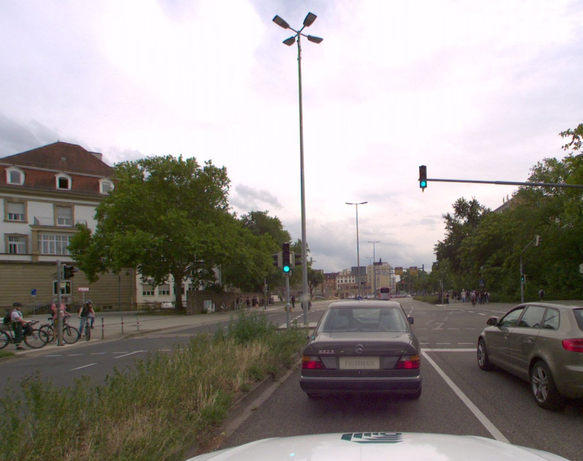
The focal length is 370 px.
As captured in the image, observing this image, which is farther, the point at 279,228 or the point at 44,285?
the point at 279,228

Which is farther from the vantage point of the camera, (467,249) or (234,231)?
(467,249)

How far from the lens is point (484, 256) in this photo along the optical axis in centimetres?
5145

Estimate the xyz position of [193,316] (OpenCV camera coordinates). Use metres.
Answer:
(-8.39, 7.73, 34.82)

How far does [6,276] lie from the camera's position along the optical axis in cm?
4800

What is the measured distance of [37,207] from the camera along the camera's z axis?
53.3 metres

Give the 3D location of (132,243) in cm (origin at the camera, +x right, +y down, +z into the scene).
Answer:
(-1265, 135, 3436)

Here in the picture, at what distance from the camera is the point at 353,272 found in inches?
1714

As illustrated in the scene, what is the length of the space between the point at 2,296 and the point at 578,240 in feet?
199

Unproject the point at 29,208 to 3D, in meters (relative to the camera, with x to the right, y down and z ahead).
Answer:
(-30.51, -1.93, 53.05)

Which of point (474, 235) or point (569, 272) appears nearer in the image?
point (569, 272)

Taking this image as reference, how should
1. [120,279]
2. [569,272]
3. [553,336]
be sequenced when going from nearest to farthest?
[553,336], [569,272], [120,279]

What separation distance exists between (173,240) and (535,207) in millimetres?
37736

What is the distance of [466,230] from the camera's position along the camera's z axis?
63.8 meters

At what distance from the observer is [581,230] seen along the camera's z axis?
29695mm

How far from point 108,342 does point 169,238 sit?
19933mm

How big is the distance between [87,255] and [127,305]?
1506cm

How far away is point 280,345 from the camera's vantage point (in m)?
7.64

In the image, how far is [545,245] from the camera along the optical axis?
35747 mm

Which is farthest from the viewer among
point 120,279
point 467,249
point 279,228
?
point 279,228

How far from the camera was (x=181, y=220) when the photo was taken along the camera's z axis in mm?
36329

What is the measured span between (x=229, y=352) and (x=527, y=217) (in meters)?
42.9

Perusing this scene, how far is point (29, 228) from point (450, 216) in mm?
62392
